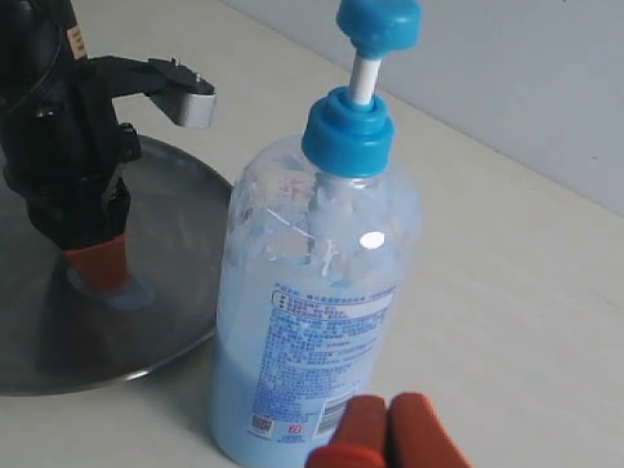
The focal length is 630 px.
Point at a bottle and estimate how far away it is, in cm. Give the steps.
Pixel: (322, 227)
Edge pixels: (232, 195), (409, 255)
Apparent size = sqrt((409 - 232)^2 + (255 - 195)^2) = 187 px
True size ≈ 8.0 cm
Distance = focal length * true size / apparent size = 630 * 8.0 / 187 = 27.0 cm
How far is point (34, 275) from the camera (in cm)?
42.1
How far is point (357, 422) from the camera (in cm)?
10.3
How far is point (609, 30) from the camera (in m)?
0.561
